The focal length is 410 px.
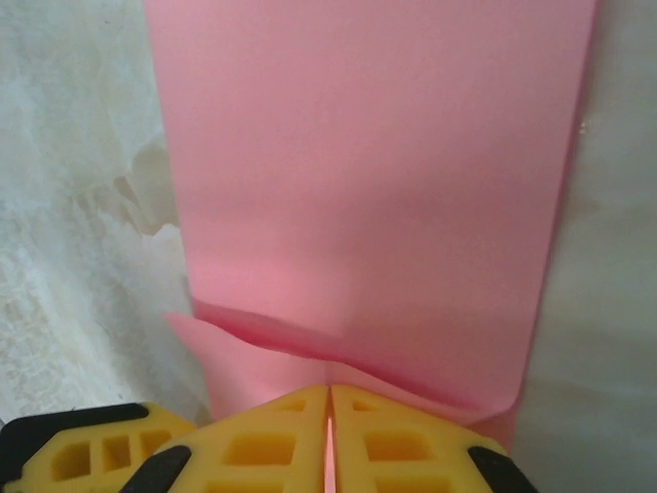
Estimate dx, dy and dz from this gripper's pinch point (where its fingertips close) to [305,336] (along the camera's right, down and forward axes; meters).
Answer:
(-0.006, -0.014, 0.006)

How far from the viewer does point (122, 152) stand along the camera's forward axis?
0.125 meters

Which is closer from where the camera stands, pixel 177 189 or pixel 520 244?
pixel 520 244

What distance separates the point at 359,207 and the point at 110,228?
0.110 meters

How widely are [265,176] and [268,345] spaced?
47mm

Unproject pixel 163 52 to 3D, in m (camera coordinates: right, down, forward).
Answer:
(-0.041, -0.049, 0.099)

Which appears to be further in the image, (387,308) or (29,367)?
(29,367)

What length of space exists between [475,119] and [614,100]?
17mm

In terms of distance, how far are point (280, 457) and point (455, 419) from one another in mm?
34

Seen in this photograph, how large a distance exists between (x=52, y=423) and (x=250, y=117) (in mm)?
114

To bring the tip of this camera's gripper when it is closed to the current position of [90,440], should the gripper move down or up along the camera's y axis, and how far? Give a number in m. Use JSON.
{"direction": "down", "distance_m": 0.021}

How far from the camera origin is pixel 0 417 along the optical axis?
47.1 cm

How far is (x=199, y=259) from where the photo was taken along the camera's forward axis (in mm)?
117

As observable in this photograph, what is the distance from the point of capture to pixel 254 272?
0.340ft

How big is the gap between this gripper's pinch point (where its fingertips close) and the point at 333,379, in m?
0.005

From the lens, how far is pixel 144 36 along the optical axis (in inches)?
4.01

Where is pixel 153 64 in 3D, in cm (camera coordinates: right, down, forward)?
(-4.5, -4.8, 10.3)

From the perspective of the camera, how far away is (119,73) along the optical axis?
0.113 metres

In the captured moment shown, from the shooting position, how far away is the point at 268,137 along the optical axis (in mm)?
86

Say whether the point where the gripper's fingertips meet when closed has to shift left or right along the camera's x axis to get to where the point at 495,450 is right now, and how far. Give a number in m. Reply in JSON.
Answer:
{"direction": "right", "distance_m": 0.025}

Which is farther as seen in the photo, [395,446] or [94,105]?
[94,105]

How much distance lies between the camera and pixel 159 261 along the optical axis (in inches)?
5.17

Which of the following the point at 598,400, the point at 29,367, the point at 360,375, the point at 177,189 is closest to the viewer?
the point at 598,400

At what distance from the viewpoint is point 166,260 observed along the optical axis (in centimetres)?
12.8

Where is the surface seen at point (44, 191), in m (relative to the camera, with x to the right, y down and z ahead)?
(-0.125, -0.026, 0.175)

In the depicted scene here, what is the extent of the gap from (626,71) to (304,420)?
0.070 meters

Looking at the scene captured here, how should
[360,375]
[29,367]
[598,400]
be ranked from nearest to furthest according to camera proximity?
[598,400]
[360,375]
[29,367]
